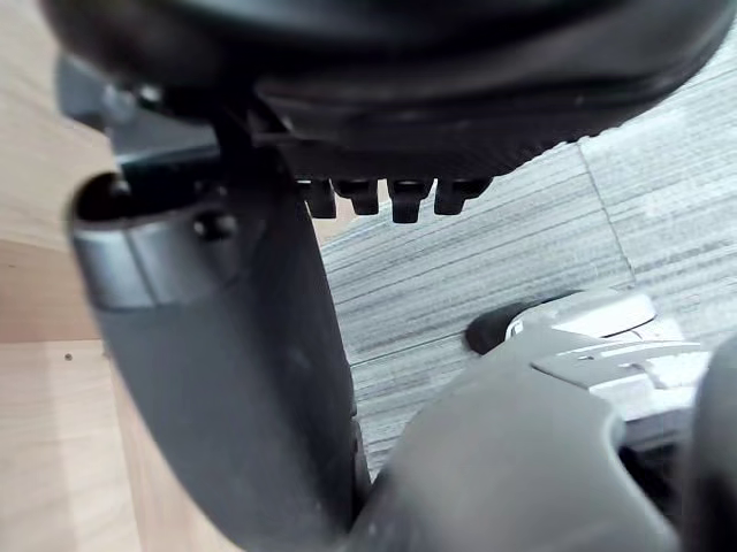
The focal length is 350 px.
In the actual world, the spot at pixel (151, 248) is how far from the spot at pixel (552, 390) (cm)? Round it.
9 centimeters

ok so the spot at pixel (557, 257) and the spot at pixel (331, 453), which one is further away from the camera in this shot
the spot at pixel (557, 257)

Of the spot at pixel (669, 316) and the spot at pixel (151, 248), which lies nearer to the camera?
the spot at pixel (151, 248)

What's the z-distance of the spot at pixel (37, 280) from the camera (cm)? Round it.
38 centimeters

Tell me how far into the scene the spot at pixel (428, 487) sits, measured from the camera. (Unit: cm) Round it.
8 centimeters

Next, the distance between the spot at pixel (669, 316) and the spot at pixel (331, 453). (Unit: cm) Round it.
62 centimeters

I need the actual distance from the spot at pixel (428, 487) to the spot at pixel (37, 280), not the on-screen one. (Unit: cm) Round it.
48 centimeters

